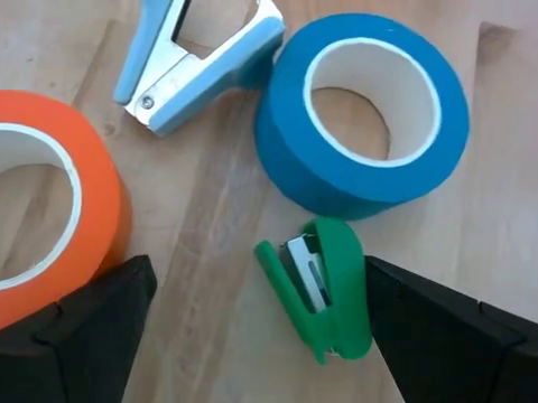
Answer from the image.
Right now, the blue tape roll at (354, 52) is 7 centimetres from the gripper tips.
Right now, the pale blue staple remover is 6 centimetres from the gripper tips.
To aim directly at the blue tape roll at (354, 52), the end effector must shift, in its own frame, up.
